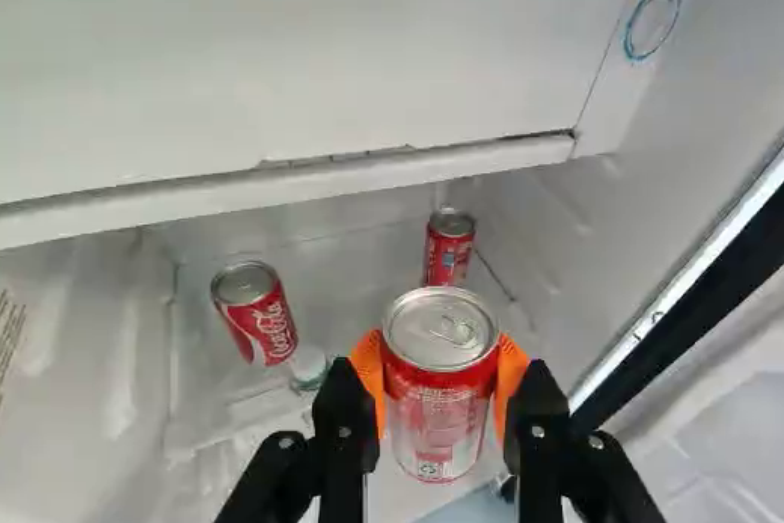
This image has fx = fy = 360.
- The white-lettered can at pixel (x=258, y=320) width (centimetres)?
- 5cm
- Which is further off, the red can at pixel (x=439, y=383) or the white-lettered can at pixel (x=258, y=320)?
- the white-lettered can
